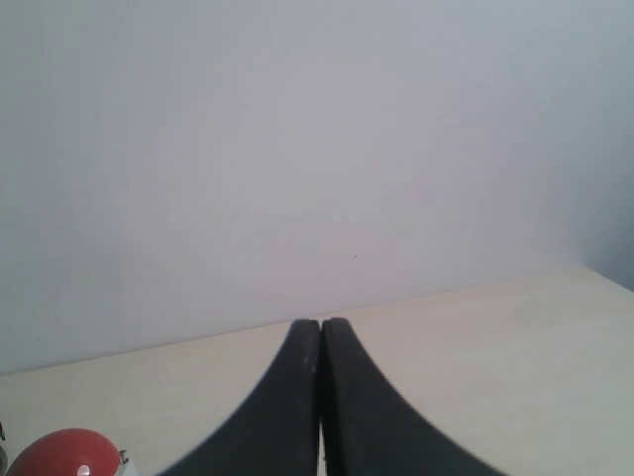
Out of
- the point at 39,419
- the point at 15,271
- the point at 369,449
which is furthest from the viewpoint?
the point at 15,271

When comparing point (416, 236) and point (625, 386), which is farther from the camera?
point (416, 236)

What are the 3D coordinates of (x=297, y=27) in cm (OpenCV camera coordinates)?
(-2.0, -21.9, 56.0)

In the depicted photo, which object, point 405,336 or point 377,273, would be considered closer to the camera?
point 405,336

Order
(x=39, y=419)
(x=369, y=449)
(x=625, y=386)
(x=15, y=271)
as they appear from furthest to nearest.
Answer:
(x=15, y=271)
(x=39, y=419)
(x=625, y=386)
(x=369, y=449)

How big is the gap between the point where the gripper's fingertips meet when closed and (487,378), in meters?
0.438

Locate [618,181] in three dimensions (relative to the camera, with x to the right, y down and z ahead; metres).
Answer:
(0.407, -0.051, 0.663)

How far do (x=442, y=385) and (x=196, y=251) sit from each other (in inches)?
13.64

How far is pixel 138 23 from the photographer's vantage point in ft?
1.788

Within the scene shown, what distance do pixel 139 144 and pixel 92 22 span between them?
139mm

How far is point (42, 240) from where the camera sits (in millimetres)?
628

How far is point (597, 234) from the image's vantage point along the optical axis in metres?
0.687

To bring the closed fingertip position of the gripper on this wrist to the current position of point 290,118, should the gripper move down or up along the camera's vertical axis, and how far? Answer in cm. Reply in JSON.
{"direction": "up", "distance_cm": 15.7}

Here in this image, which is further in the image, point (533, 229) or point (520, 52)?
point (533, 229)

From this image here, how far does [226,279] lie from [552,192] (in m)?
0.455

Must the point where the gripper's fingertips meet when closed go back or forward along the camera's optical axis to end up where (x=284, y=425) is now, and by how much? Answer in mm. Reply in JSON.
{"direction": "back", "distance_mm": 47}

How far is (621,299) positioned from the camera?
0.608 metres

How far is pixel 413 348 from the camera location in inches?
22.70

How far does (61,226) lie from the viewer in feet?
2.046

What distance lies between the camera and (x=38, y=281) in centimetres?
64.7

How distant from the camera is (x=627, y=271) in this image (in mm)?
712

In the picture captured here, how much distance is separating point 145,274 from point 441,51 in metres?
0.470

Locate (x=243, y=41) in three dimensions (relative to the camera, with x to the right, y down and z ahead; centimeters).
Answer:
(-8.2, -20.4, 56.0)

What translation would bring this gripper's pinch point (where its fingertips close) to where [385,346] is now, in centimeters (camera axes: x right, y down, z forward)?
(8.3, 11.9, 47.1)

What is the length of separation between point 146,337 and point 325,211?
0.308 meters

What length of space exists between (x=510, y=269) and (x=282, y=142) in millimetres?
369

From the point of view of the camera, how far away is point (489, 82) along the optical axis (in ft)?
1.976
